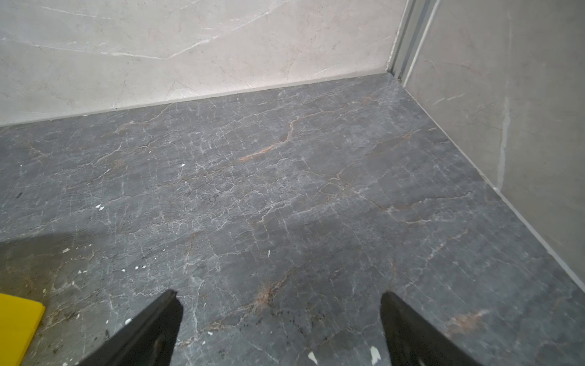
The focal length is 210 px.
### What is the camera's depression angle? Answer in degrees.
53

